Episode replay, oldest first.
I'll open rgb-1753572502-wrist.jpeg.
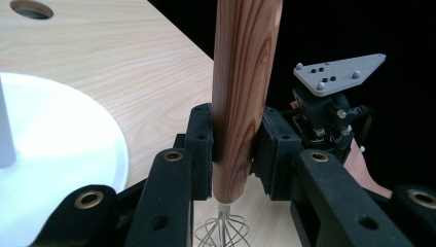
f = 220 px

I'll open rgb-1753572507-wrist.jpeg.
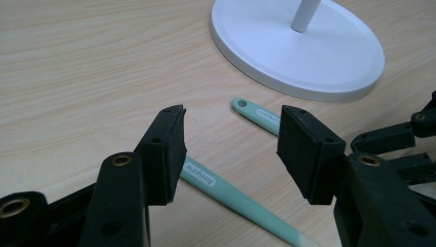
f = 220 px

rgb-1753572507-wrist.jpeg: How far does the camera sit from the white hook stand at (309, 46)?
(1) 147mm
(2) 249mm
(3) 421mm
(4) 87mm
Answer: 2
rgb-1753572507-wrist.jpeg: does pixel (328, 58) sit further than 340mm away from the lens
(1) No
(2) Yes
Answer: 1
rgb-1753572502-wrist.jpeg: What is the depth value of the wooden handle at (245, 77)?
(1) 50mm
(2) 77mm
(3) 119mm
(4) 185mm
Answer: 2
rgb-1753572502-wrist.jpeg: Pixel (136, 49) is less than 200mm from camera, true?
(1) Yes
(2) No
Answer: 2
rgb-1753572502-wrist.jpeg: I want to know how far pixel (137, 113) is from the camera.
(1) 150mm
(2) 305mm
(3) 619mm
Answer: 2
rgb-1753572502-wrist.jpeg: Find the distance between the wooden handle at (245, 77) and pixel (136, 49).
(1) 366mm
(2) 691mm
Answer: 1
